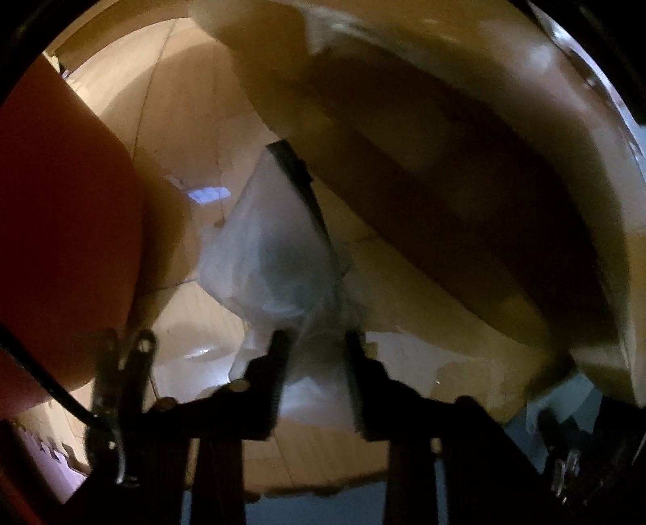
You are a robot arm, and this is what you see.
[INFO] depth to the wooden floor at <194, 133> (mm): 144
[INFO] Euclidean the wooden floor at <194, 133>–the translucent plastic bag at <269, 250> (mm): 109
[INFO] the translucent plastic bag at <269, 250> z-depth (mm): 132
